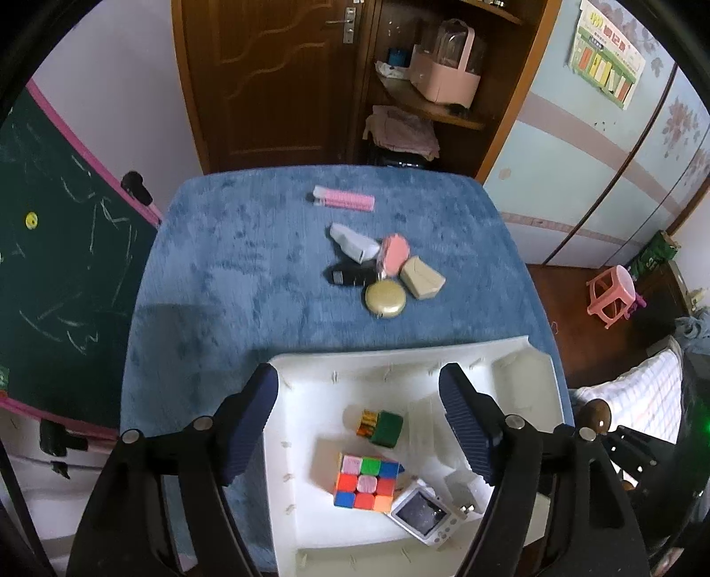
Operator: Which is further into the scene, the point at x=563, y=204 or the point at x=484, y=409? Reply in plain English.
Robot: From the camera's viewpoint, the farther of the point at x=563, y=204 and the point at x=484, y=409 is the point at x=563, y=204.
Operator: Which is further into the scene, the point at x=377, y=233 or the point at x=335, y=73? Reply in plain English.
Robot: From the camera's viewpoint, the farther of the point at x=377, y=233 and the point at x=335, y=73 is the point at x=335, y=73.
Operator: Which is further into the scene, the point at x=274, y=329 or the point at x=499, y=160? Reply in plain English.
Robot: From the camera's viewpoint, the farther of the point at x=274, y=329 and the point at x=499, y=160 is the point at x=499, y=160.
